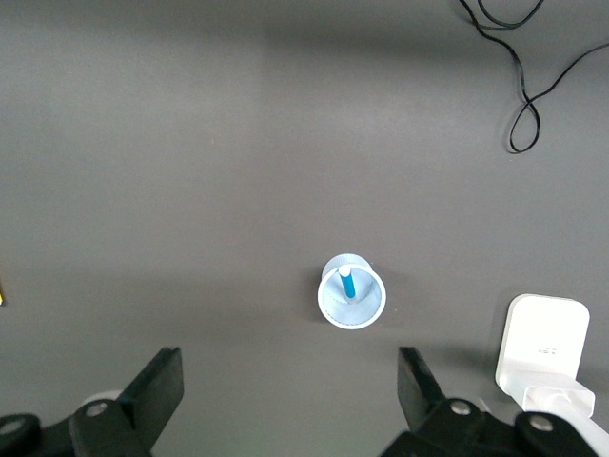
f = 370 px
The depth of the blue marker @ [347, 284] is 50.5 centimeters.
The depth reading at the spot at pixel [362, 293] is 57.6 centimeters.
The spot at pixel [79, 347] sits 62.1 centimeters from the camera.
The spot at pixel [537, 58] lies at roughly 52.7 centimeters from the camera.
